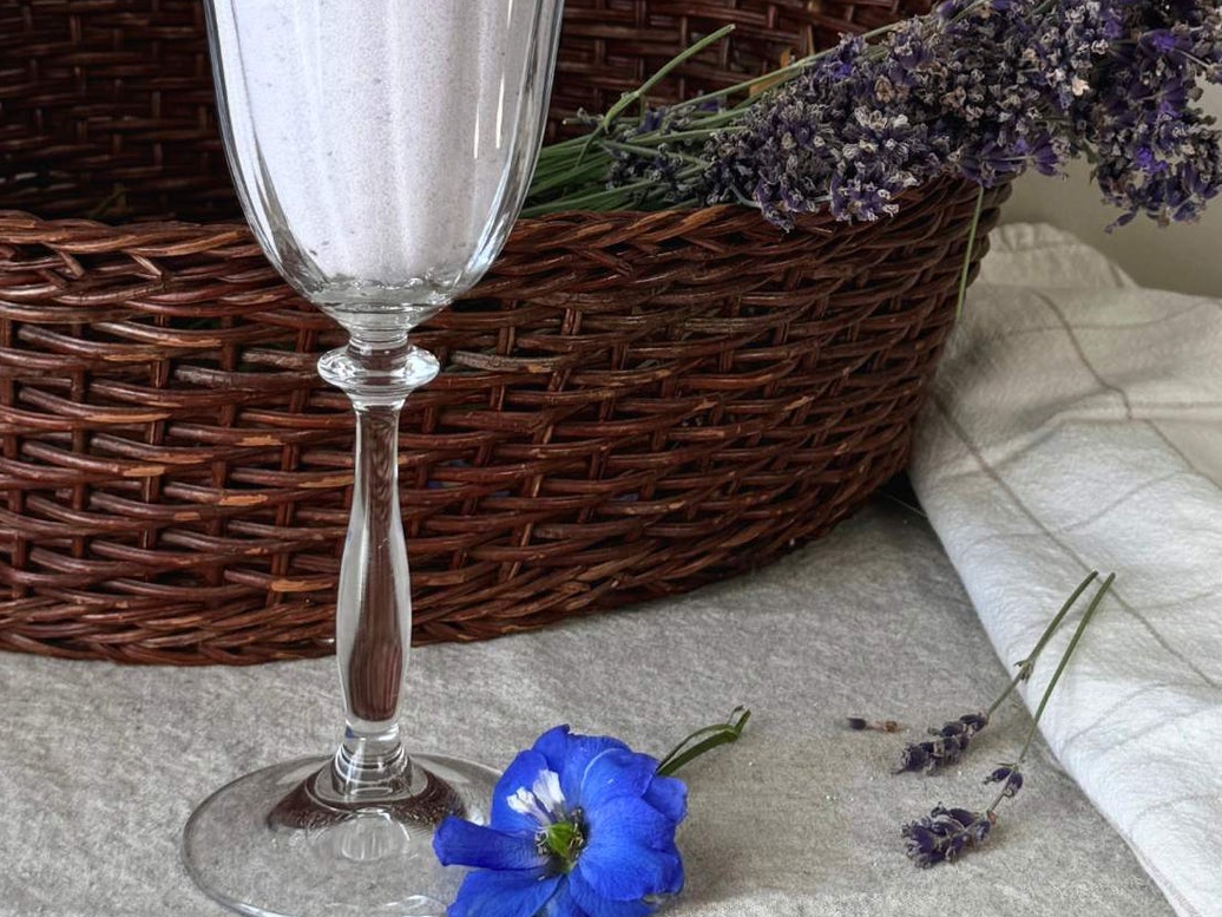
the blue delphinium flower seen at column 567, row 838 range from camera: 54 centimetres
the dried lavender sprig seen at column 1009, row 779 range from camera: 59 centimetres
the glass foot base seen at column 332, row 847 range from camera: 55 centimetres
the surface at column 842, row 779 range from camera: 59 centimetres
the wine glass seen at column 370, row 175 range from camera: 52 centimetres
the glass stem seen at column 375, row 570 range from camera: 55 centimetres
